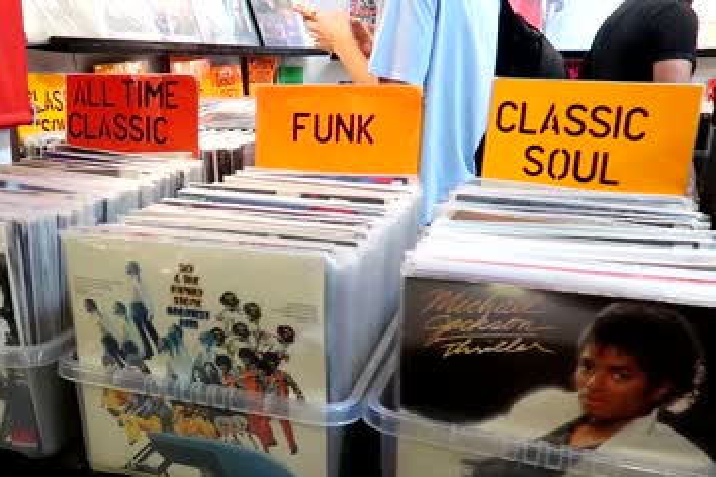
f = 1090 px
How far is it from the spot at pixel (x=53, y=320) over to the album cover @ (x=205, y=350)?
Approximately 0.24 m.
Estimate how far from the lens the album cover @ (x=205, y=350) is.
Approximately 1.27 m.
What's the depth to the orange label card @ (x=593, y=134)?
Approximately 1.54 m.
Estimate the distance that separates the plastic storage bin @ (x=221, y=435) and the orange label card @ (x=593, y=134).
Approximately 0.69 m.
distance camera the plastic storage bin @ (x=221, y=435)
Approximately 1.29 m.
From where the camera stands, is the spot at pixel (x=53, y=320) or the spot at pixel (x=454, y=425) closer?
The spot at pixel (x=454, y=425).
